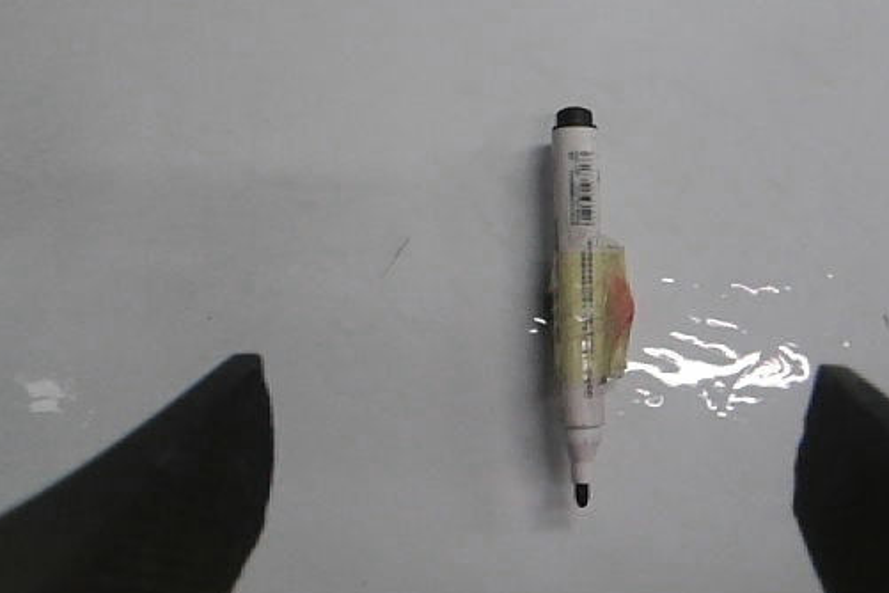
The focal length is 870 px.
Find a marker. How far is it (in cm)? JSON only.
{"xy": [593, 292], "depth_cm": 28.8}
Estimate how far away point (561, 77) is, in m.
0.325
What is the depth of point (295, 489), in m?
0.299
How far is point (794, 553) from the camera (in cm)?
31.0
